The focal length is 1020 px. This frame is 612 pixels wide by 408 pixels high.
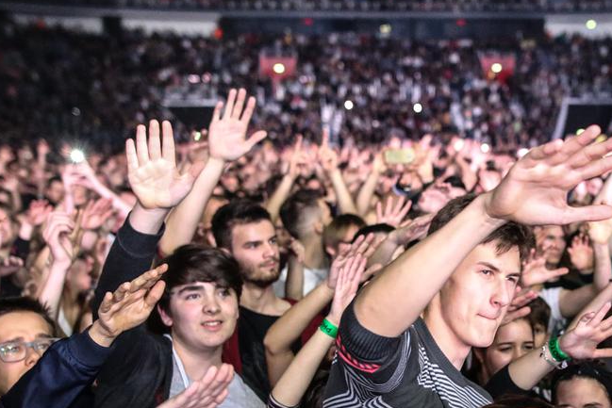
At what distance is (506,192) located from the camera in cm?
208

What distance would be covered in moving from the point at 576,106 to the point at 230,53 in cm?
1617

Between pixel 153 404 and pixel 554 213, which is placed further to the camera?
pixel 153 404

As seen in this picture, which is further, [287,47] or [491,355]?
[287,47]

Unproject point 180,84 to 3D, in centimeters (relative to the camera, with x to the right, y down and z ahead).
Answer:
(-355, -341, 3128)

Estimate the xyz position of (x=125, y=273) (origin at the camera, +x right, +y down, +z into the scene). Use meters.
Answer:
(-0.63, 0.25, 3.75)

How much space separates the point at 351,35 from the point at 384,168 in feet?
82.3

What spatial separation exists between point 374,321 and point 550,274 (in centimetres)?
211

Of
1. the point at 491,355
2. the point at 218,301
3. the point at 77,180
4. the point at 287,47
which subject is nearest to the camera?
the point at 218,301

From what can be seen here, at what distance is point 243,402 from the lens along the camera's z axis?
3746 mm

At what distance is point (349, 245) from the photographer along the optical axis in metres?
3.62

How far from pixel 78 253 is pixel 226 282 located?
262 cm

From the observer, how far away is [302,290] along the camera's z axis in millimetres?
5906

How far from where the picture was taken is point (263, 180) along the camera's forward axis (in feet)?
42.8

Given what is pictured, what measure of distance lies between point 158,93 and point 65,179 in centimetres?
2417

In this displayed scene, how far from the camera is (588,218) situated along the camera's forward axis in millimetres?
2121

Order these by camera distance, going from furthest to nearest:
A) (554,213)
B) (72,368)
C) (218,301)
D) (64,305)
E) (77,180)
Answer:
(77,180) > (64,305) > (218,301) > (72,368) > (554,213)

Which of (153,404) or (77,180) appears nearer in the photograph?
(153,404)

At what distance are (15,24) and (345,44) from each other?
971 cm

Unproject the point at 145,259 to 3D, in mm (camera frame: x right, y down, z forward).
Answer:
(-566, 206, 3807)

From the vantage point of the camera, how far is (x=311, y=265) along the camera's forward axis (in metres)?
6.46

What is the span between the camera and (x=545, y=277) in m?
4.14

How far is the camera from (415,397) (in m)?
2.43
